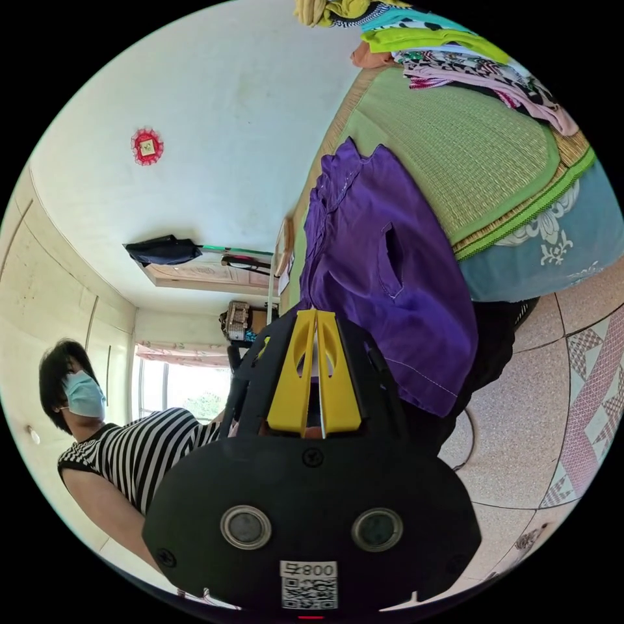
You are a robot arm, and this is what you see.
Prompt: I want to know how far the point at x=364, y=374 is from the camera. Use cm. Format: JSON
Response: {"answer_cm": 7.5}

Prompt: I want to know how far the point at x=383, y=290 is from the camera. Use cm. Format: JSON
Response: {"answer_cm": 21.6}

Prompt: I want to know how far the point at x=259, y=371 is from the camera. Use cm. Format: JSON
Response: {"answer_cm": 7.6}

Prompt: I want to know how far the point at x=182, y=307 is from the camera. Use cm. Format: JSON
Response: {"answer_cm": 274.6}

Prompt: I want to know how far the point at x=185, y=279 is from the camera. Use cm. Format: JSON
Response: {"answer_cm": 212.0}

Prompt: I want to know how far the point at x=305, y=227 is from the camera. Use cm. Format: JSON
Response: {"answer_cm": 83.1}

